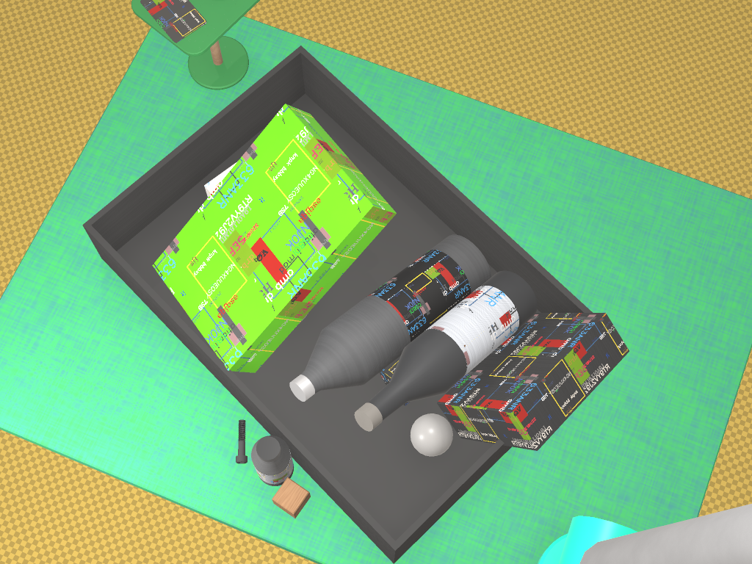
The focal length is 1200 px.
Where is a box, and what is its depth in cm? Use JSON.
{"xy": [272, 239], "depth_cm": 152.9}
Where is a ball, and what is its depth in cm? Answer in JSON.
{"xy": [431, 435], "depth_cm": 157.6}
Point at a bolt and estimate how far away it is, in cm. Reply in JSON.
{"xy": [241, 443], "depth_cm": 161.8}
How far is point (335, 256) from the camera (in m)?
1.49
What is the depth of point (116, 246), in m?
1.72
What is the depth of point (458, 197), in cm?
162.9
